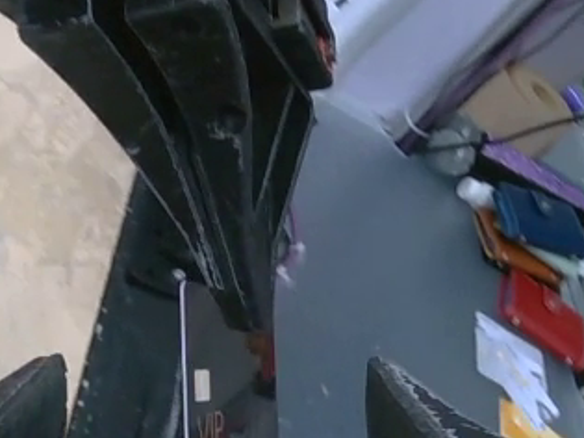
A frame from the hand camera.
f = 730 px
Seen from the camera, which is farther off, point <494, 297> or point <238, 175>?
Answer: Probably point <494, 297>.
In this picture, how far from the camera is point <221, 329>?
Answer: About 22 cm from the camera.
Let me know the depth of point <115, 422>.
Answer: I'd say 43 cm.
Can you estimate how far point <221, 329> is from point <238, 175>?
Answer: Somewhere around 5 cm.
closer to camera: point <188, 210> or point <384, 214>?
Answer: Should be point <188, 210>.
